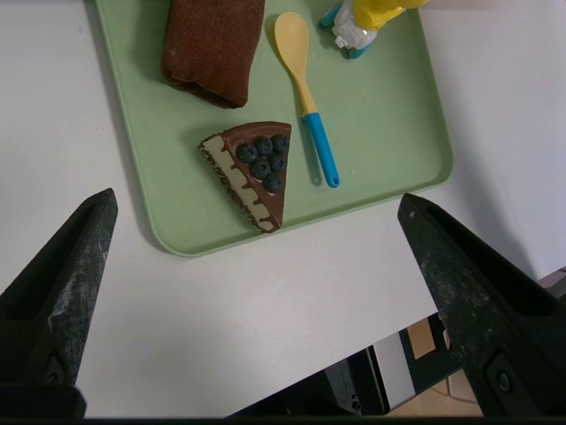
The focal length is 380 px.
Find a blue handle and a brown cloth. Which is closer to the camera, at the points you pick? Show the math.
Blue handle: pixel (312, 120), depth ≈ 37.3 cm
Brown cloth: pixel (213, 31), depth ≈ 29.3 cm
Compare the depths: 29.3 < 37.3
Answer: brown cloth
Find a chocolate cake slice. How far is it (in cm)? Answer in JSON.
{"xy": [244, 151], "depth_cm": 29.6}
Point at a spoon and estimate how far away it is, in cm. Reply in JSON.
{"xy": [291, 31], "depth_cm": 37.9}
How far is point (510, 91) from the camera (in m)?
0.543
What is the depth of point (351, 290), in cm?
39.1
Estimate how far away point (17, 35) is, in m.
0.286
